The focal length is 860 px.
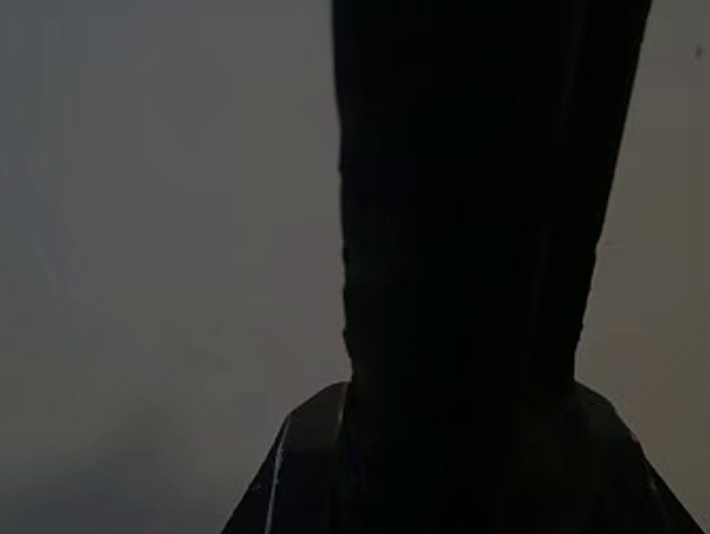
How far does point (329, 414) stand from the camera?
85 mm

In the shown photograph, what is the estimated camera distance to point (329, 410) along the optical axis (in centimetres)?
8.6

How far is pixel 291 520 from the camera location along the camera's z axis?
0.073 m

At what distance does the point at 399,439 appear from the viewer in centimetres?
6.3

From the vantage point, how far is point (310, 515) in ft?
0.240

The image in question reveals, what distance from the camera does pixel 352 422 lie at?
70mm

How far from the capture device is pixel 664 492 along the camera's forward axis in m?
0.078
